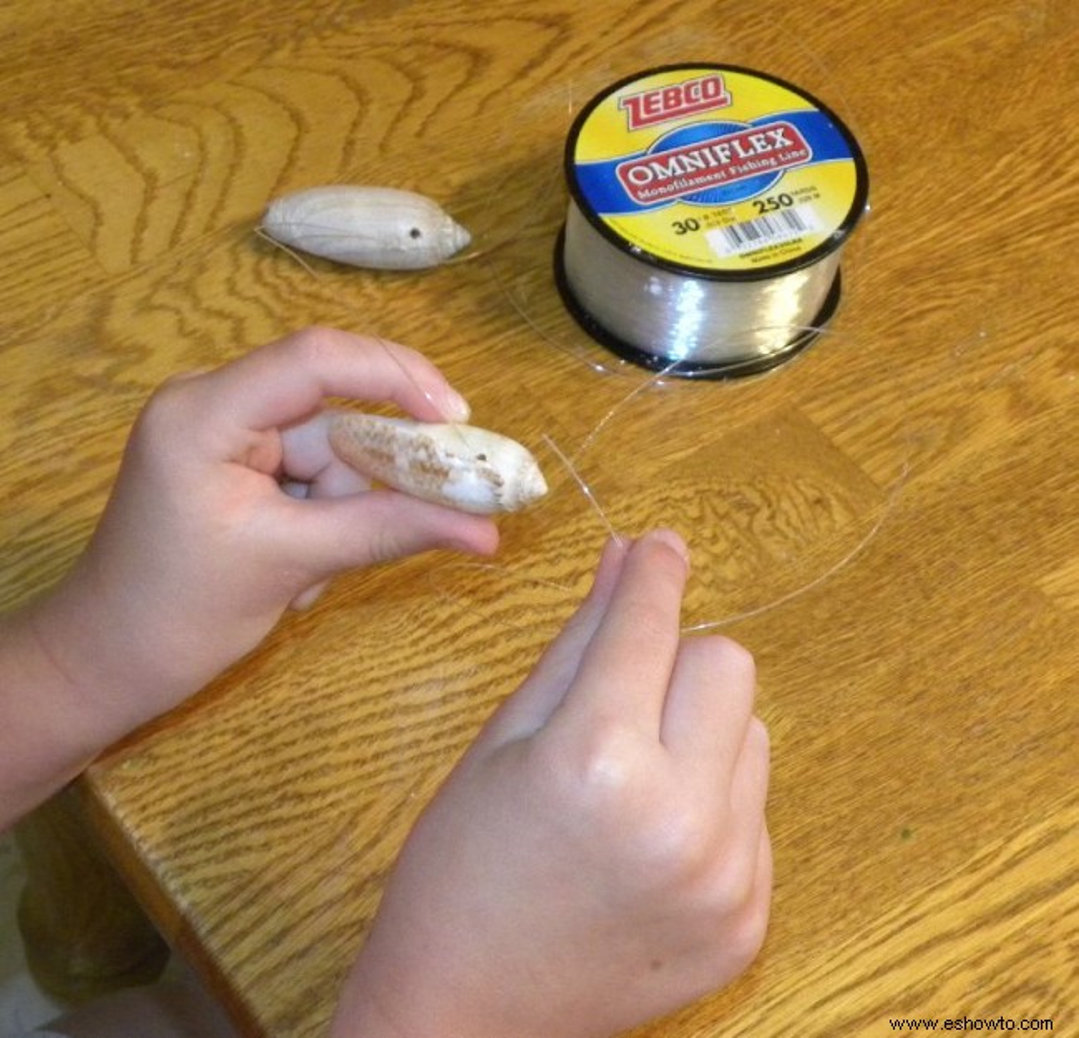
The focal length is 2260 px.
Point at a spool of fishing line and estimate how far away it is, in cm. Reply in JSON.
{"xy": [707, 220], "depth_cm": 55.2}
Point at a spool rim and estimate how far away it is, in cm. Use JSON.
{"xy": [706, 271], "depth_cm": 53.8}
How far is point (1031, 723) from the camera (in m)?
0.493
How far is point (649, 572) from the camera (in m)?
0.448
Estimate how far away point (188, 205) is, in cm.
58.1
